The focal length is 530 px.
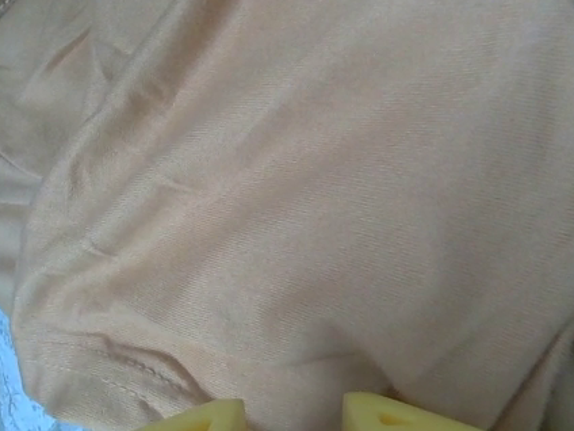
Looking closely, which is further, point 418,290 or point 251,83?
point 251,83

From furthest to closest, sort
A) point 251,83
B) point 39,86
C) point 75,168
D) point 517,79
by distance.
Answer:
point 39,86, point 75,168, point 251,83, point 517,79

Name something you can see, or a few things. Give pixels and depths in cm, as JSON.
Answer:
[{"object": "shirt", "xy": [326, 166], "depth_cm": 10.4}]

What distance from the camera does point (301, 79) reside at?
10.5 centimetres

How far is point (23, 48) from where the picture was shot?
0.172 m

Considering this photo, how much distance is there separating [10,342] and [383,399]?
0.464 ft

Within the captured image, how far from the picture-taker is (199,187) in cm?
11.8

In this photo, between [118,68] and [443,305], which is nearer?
[443,305]

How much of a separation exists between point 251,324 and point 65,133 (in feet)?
0.296

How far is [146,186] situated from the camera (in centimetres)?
12.4

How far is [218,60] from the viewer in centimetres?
12.0

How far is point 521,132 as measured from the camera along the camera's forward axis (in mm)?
86

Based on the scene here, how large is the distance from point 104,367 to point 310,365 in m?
0.061

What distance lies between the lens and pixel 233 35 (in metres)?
0.119

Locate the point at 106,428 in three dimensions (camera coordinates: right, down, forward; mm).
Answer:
(-47, 55, 135)

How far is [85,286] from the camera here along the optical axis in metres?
0.137

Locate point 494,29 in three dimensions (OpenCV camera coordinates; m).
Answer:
(0.035, -0.031, 0.088)

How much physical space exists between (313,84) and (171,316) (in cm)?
6.2
